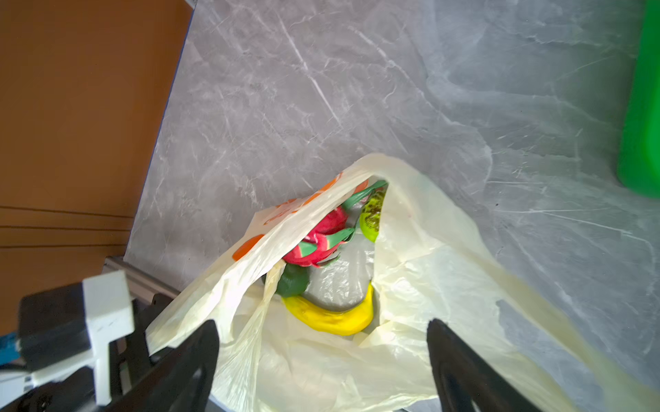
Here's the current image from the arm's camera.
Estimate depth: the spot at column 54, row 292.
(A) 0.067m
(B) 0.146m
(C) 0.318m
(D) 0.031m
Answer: (B) 0.146m
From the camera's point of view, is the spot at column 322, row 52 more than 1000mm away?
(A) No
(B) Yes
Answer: (A) No
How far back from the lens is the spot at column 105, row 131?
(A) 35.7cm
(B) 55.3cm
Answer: (B) 55.3cm
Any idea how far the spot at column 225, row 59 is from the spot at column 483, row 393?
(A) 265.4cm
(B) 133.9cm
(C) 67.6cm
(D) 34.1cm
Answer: (C) 67.6cm
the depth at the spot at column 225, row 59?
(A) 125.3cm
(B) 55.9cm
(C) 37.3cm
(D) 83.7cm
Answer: (B) 55.9cm
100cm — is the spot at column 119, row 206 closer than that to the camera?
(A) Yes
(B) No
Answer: (A) Yes
